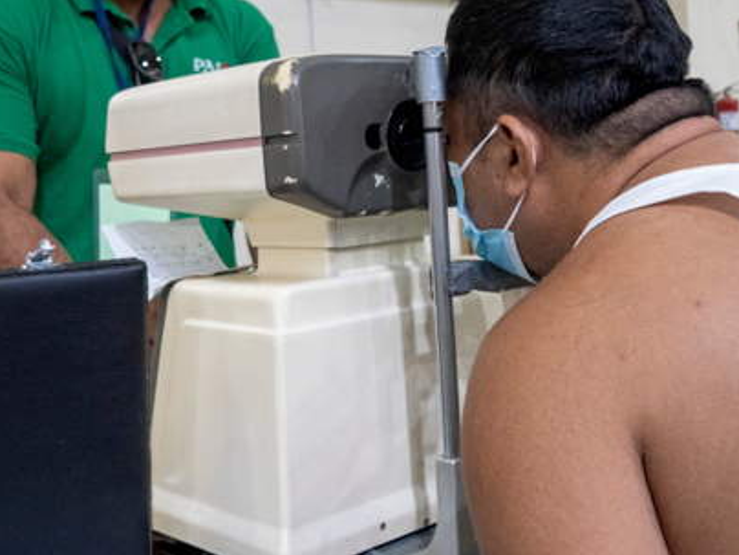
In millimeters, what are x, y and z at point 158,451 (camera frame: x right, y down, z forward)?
(-213, 174, 949)

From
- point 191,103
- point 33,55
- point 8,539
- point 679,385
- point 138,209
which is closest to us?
point 679,385

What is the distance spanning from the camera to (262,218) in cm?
95

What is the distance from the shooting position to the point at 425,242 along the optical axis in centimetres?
98

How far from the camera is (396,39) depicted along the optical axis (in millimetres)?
4314

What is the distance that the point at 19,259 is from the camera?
121 centimetres

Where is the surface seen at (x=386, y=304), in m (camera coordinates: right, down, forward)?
(0.02, 0.03, 0.89)

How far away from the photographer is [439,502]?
0.81 meters

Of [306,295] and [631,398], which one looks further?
[306,295]

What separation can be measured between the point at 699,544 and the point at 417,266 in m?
0.39

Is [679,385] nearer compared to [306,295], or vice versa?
[679,385]

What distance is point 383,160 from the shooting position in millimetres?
866

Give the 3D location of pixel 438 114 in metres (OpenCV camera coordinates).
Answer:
(0.06, -0.15, 0.81)

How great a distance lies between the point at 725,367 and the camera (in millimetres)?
604

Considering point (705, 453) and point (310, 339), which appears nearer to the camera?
point (705, 453)

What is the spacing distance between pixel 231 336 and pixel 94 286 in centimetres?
14

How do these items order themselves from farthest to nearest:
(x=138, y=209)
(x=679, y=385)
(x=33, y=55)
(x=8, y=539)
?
(x=33, y=55) → (x=138, y=209) → (x=8, y=539) → (x=679, y=385)

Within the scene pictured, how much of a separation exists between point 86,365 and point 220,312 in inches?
5.8

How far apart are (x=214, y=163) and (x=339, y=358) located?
0.22 meters

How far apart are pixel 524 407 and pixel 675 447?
0.10 m

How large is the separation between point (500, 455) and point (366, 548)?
27 cm

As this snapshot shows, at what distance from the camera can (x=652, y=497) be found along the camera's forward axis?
0.63 m

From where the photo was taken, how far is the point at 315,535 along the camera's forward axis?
32.0 inches
